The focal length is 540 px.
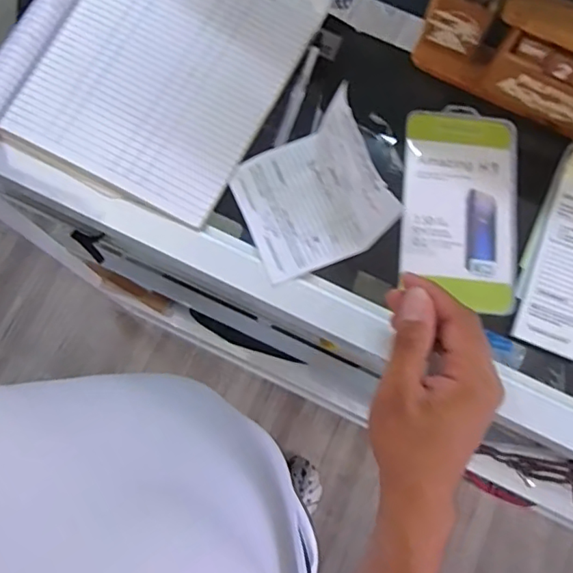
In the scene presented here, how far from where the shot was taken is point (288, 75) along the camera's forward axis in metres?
0.459

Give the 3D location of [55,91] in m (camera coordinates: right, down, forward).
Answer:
(-0.189, -0.159, 0.438)

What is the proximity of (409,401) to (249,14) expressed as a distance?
357 mm

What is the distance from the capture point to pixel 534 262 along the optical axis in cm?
42.4

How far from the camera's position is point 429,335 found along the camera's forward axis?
329 millimetres

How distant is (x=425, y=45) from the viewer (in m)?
0.460

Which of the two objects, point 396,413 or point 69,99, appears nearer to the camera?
point 396,413

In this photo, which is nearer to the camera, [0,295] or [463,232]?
[463,232]

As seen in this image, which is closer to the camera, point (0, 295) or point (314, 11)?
point (314, 11)

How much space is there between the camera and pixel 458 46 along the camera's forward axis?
0.444 m

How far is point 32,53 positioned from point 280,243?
25.7 centimetres

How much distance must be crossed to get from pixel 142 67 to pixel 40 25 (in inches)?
3.46

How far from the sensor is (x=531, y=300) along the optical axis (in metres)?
0.416

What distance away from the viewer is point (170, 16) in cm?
46.2

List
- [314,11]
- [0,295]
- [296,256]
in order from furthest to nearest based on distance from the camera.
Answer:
[0,295], [314,11], [296,256]

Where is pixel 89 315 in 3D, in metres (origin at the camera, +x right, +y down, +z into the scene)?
(-0.536, 0.079, 1.458)

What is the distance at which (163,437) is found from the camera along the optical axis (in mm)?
341

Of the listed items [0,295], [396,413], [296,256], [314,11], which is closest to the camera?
[396,413]

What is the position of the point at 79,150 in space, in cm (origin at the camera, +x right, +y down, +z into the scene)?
(-16.4, -10.8, 42.6)

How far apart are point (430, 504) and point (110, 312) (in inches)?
50.24

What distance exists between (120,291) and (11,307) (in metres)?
0.438

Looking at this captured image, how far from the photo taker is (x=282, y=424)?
140.8 cm

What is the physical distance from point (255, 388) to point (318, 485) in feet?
0.948
